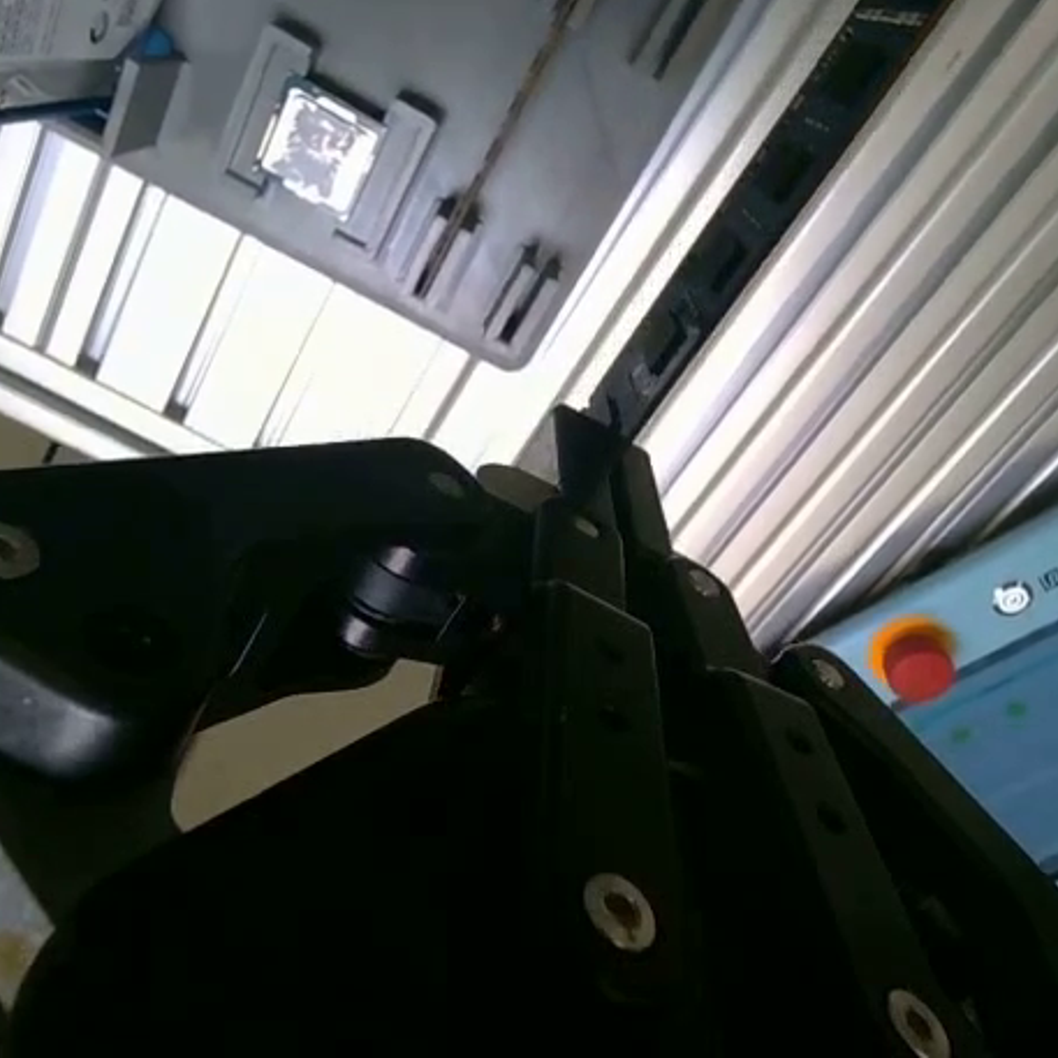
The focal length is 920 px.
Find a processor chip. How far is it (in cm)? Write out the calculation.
Position in the image: (318, 149)
Endpoints: (271, 125), (369, 171)
Apparent size = √((369 - 271)² + (171 - 125)²) = 108 px
Physical size ≈ 3.7 cm
Distance = focal length × physical size / apparent size = 920 × 3.7 / 108 = 31.5 cm
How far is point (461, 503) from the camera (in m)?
0.109
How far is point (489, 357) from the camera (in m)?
0.366
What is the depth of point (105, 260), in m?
0.358
